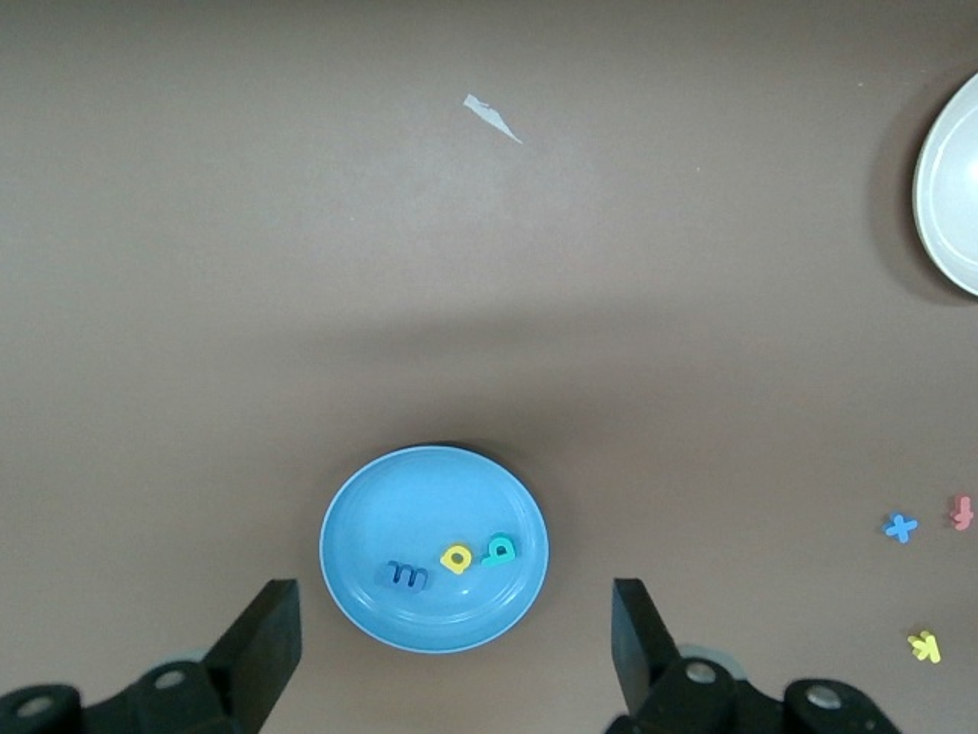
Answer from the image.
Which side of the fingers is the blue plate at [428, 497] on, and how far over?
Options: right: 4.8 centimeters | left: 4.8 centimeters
left: 4.8 centimeters
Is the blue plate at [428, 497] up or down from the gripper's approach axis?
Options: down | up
down
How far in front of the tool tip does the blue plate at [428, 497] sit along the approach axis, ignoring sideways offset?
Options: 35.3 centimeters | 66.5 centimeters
35.3 centimeters
